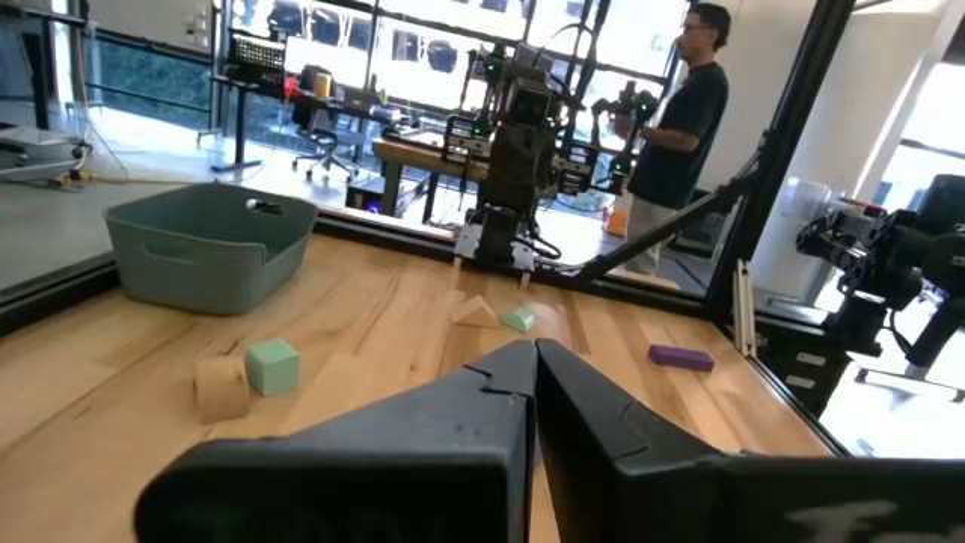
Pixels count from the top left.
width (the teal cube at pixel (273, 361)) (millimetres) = 39
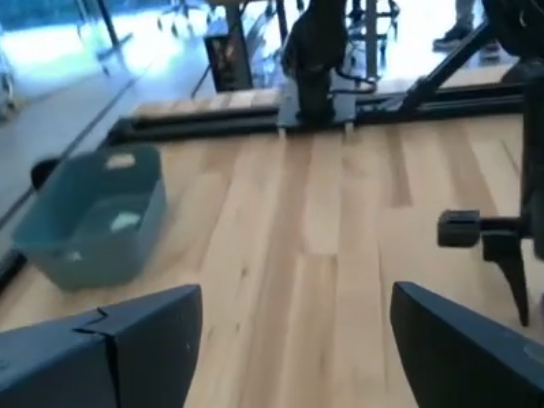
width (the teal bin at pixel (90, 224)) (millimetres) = 178
